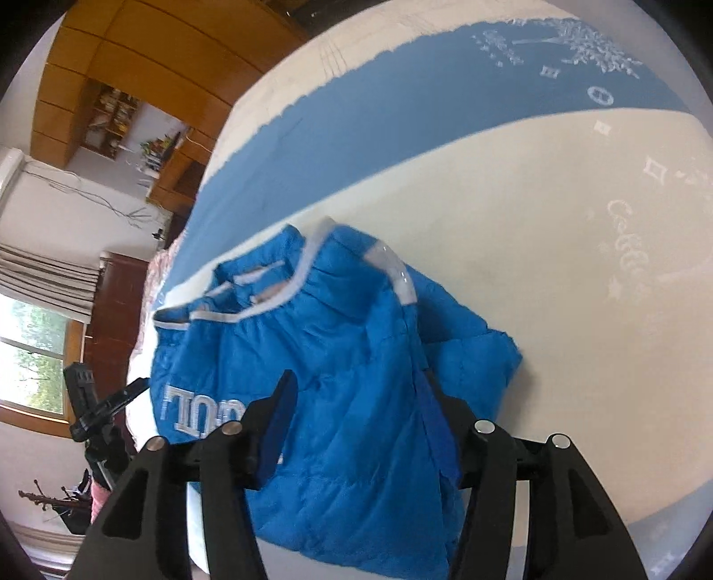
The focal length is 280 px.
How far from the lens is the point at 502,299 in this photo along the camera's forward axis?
0.17m

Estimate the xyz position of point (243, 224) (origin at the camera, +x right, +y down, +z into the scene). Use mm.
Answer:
(-177, -122, 386)

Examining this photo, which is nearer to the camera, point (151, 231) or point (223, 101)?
point (223, 101)

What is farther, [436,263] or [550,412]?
[436,263]

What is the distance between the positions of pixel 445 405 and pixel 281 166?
39.4 centimetres

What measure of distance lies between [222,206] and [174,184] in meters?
2.45

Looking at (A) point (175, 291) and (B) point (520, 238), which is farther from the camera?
(A) point (175, 291)

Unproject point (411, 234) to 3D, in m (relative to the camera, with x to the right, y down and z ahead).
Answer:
(0.045, -0.057, 0.219)

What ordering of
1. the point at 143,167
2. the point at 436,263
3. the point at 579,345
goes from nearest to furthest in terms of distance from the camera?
1. the point at 579,345
2. the point at 436,263
3. the point at 143,167

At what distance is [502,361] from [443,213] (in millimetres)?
128

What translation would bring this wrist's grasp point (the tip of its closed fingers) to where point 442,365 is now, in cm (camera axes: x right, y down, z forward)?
(4.5, -0.3, 1.4)

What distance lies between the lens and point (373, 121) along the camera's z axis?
278 millimetres

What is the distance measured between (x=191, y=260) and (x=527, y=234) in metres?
0.57

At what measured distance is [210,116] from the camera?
152.2 cm

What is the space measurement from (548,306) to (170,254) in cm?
224.4

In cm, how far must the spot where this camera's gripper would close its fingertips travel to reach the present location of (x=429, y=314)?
6.7

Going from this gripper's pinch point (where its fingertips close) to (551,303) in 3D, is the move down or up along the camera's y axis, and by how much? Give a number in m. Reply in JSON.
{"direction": "up", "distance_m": 0.036}

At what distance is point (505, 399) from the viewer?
15.2 cm

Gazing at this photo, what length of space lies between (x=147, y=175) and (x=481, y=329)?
3.33 metres

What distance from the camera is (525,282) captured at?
16.0 cm

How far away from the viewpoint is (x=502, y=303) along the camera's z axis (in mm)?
167

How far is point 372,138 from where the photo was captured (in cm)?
27.1

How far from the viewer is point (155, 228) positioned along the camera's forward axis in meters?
2.30

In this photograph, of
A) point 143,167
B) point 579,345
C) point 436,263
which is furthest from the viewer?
point 143,167

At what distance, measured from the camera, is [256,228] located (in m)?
0.36

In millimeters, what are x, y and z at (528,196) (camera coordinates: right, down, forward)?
(130, -81, 168)

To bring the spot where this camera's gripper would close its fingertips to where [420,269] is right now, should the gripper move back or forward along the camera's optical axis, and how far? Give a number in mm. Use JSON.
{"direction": "forward", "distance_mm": 79}
